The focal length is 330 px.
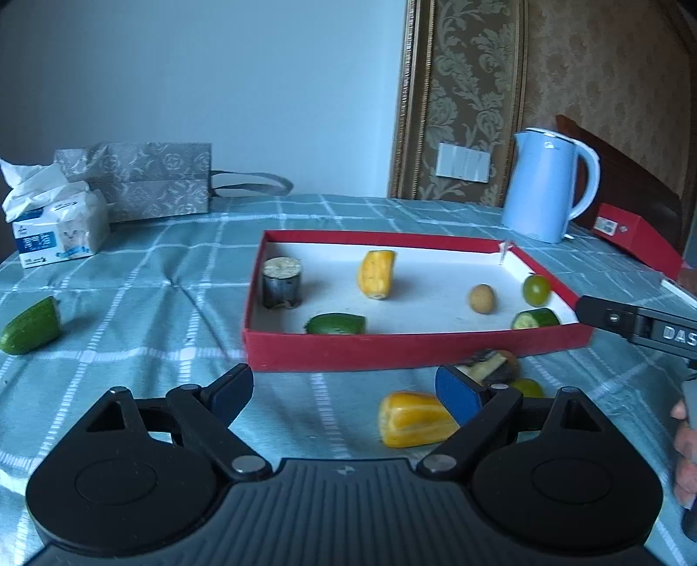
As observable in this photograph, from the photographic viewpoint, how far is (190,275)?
0.31 m

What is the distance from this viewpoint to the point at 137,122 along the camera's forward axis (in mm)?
583

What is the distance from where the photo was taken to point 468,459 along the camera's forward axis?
0.06m

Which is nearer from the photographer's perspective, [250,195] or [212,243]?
[212,243]

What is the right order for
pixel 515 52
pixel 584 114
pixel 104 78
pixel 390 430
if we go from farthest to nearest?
1. pixel 584 114
2. pixel 515 52
3. pixel 104 78
4. pixel 390 430

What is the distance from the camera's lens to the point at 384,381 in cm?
21.2

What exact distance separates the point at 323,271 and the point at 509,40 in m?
0.92

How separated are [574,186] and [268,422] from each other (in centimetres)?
72.2

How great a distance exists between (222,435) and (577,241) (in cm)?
83.8

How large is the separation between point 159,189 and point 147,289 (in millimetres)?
251

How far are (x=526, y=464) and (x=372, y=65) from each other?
842 mm

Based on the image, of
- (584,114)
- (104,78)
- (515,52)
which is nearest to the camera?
(104,78)

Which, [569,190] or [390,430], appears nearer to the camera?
[390,430]

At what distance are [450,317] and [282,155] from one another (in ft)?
1.98

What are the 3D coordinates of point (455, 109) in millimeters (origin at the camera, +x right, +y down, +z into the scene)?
(288, -470, 720)

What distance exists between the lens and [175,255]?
34.8 cm

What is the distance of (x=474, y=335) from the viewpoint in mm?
211

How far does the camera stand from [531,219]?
583mm

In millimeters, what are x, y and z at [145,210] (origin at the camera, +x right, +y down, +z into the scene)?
(-311, -124, 429)

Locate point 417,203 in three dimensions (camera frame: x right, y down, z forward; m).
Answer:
(0.163, -0.194, 0.703)

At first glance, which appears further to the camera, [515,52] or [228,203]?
[515,52]

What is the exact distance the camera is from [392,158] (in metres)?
0.74

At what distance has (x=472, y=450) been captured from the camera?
63 mm
